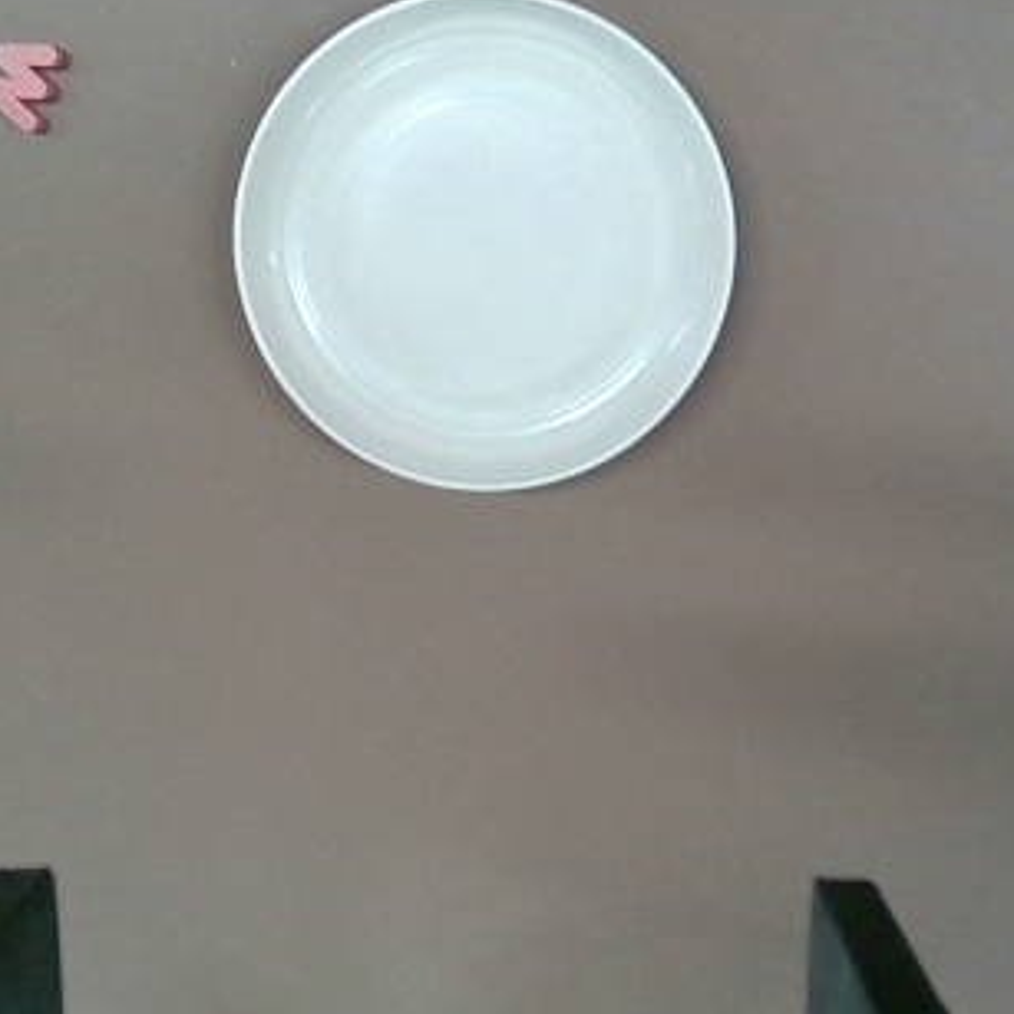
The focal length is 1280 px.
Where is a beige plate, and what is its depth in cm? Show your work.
Position in the image: (480, 239)
Edges: (232, 239), (734, 239)
Size in the image = 734 - 232 = 502 px
Actual size ≈ 19.8 cm
Distance from the camera = focal length · actual size / size in the image = 1280 · 19.8 / 502 = 50.5 cm
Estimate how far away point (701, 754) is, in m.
0.582
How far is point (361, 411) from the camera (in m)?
0.536
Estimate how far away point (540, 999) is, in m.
0.618
